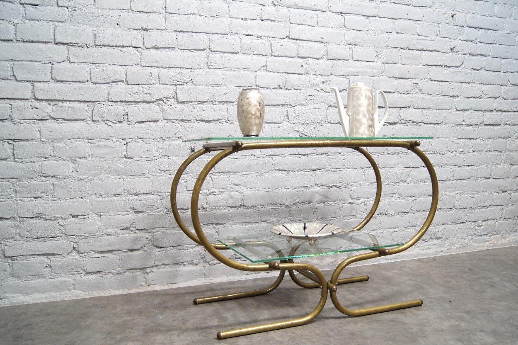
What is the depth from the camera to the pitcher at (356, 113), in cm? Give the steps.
Opposite edges: (337, 109), (388, 109)
Actual span across the line of sight ≈ 19.7 cm
Span in pixels = 388 − 337 = 51 px
Focal length ≈ 430 px
Depth = focal length × actual span ÷ span in pixels = 430 × 19.7 ÷ 51 = 166.1 cm
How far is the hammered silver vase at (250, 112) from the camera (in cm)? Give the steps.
Opposite edges: (250, 88), (250, 136)
Actual span across the line of sight ≈ 16.8 cm
Span in pixels = 136 − 88 = 48 px
Depth = focal length × actual span ÷ span in pixels = 430 × 16.8 ÷ 48 = 150.5 cm
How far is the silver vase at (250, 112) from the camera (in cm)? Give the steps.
Opposite edges: (250, 88), (250, 136)
Actual span across the line of sight ≈ 16.8 cm
Span in pixels = 136 − 88 = 48 px
Depth = focal length × actual span ÷ span in pixels = 430 × 16.8 ÷ 48 = 150.5 cm
